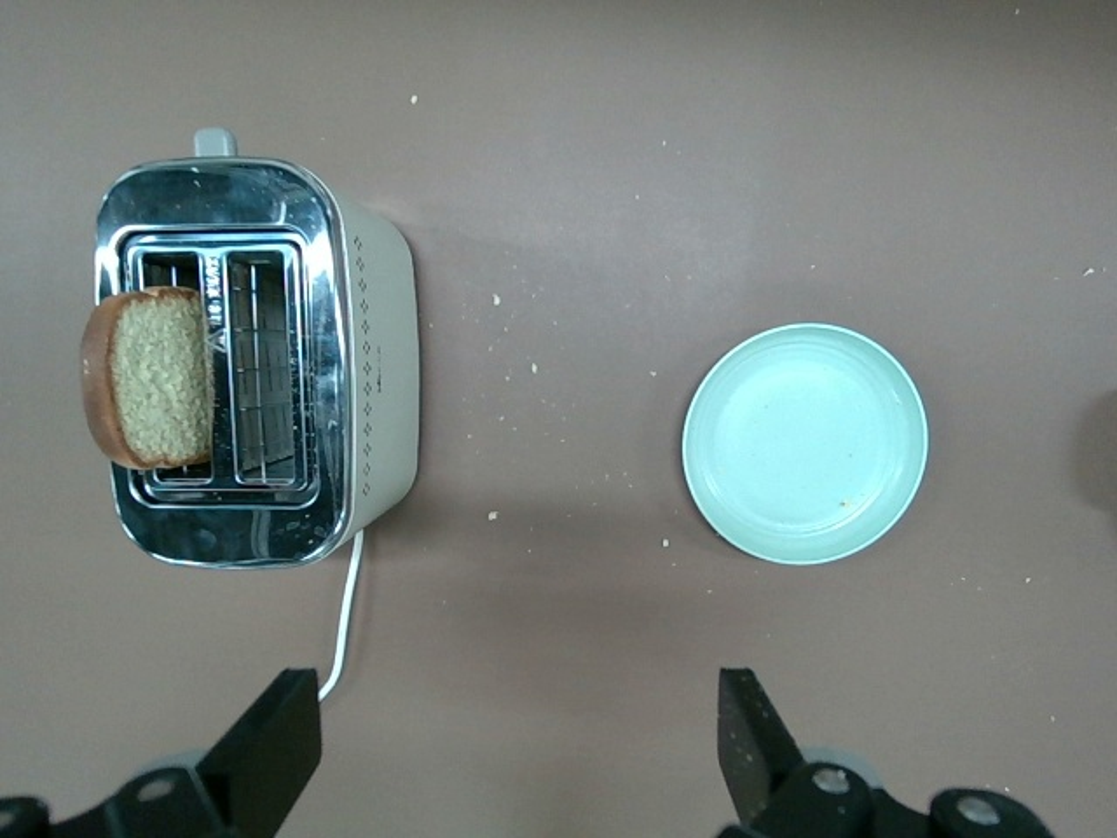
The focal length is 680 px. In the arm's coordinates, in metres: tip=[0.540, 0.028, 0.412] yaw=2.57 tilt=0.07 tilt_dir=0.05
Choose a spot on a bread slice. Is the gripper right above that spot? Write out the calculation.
Bread slice: at (145, 357)
Where the gripper would land: (581, 435)
Offset right in the image ≈ -0.237 m
Offset up in the image ≈ 0.076 m
Image right, in the arm's axes = (cos(yaw), sin(yaw)) = (cos(2.57), sin(2.57)) = (-0.841, 0.541)
Image up, in the arm's axes = (-sin(yaw), cos(yaw)) = (-0.541, -0.841)
Move = offset right * image right + offset up * image up = -0.237 * (-0.841, 0.541) + 0.076 * (-0.541, -0.841) = (0.158, -0.192) m
Target = tip + move = (0.540, 0.028) + (0.158, -0.192) = (0.698, -0.164) m
Distance to move = sqrt(0.158^2 + (-0.192)^2) = 0.249 m
Lined up (within 0.02 m)? 0.249 >= 0.02, so no
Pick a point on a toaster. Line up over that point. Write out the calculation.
Toaster: at (301, 274)
Where the gripper would land: (581, 435)
Offset right in the image ≈ -0.154 m
Offset up in the image ≈ 0.122 m
Image right, in the arm's axes = (cos(yaw), sin(yaw)) = (cos(2.57), sin(2.57)) = (-0.841, 0.541)
Image up, in the arm's axes = (-sin(yaw), cos(yaw)) = (-0.541, -0.841)
Move = offset right * image right + offset up * image up = -0.154 * (-0.841, 0.541) + 0.122 * (-0.541, -0.841) = (0.064, -0.186) m
Target = tip + move = (0.540, 0.028) + (0.064, -0.186) = (0.604, -0.158) m
Distance to move = sqrt(0.064^2 + (-0.186)^2) = 0.197 m
Lined up before the move (within 0.02 m)? 0.197 >= 0.02, so no
